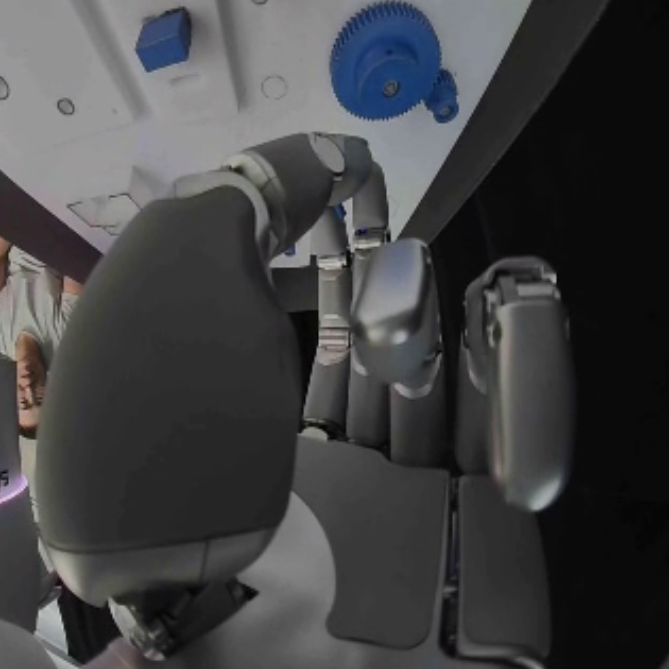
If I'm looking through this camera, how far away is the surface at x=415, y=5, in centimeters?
Maybe 10.1 cm.
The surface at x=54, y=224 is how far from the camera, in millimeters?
Roughly 207 mm.
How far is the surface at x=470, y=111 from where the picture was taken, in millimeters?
It's 165 mm away.
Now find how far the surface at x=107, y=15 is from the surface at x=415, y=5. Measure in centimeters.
Approximately 15.3 cm.
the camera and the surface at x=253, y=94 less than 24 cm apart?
yep
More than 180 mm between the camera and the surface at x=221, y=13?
nope
